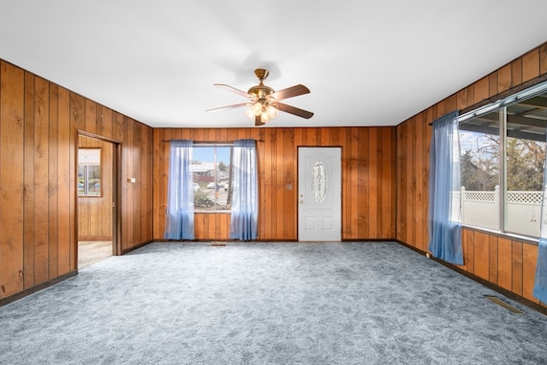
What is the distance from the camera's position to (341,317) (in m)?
2.28

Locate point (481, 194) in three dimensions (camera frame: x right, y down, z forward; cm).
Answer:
(352, 22, 408)

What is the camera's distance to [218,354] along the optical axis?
70.4 inches

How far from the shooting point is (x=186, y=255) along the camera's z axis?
4.58 meters

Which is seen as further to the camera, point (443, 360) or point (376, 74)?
point (376, 74)

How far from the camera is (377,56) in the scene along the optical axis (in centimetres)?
257

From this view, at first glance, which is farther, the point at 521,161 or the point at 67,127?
the point at 67,127

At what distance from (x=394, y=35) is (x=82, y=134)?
433 cm

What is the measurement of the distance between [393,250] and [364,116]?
2682 millimetres

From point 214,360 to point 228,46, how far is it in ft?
8.67

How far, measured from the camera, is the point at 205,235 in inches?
225

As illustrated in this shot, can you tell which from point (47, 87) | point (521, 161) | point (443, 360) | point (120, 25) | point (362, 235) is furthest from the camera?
point (362, 235)

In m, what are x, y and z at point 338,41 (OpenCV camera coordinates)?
(0.61, -1.30, 2.33)

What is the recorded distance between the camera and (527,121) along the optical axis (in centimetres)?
287

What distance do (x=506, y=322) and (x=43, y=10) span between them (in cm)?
466

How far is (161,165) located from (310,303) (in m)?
4.69

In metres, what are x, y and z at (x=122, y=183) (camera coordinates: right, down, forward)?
(-2.81, 0.03, 4.74)

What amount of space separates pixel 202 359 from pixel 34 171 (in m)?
3.04

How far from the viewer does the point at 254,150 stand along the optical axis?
5.61 metres

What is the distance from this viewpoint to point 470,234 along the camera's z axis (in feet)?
10.7

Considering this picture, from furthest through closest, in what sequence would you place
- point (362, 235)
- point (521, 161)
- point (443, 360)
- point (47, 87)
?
point (362, 235) → point (47, 87) → point (521, 161) → point (443, 360)

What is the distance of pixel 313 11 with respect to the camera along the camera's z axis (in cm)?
194

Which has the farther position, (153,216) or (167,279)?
(153,216)
